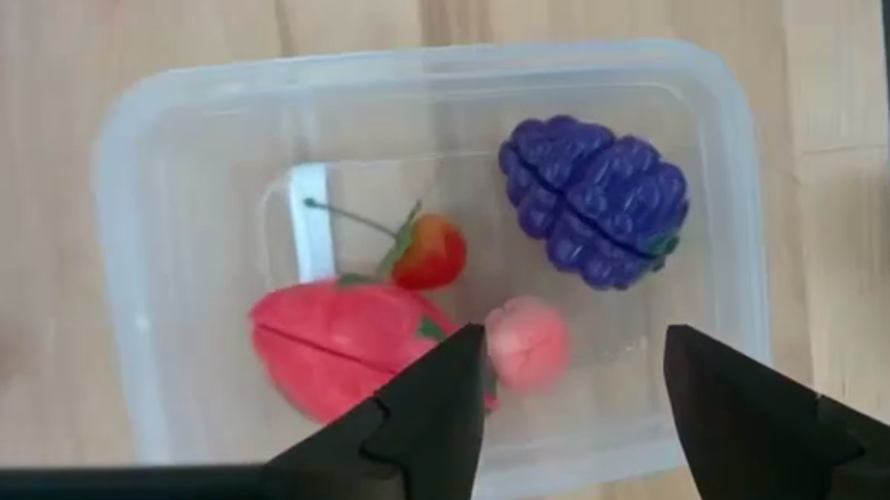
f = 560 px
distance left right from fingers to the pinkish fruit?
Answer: Left: 10 mm.
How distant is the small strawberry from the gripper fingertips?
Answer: 81 mm.
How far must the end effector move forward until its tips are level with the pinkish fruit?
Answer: 57 mm.
